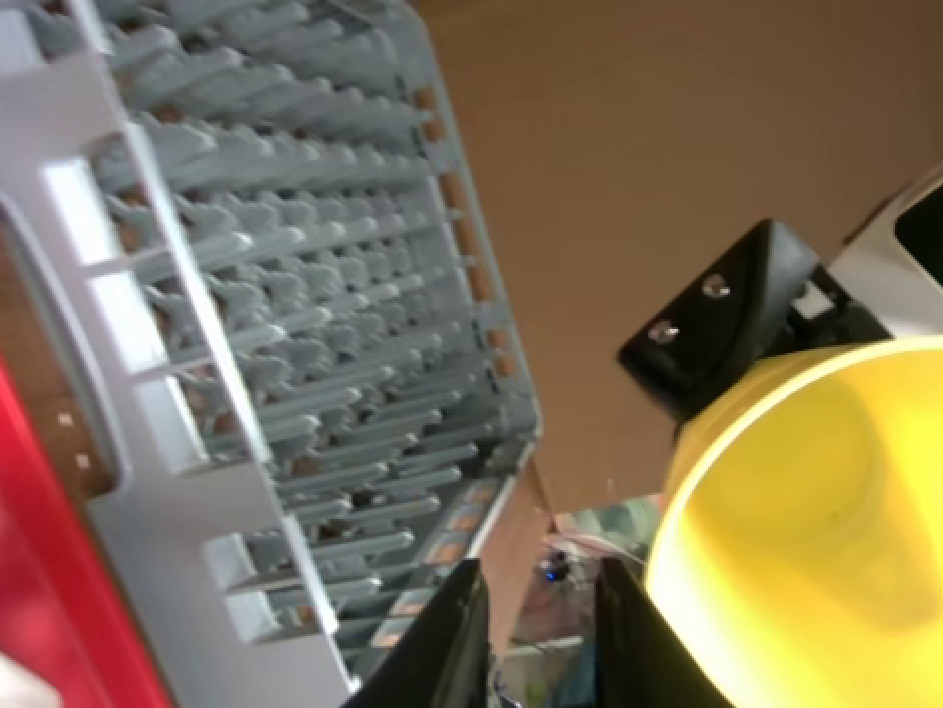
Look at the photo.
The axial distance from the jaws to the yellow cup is four centimetres.
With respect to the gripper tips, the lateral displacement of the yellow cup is eight centimetres to the right.
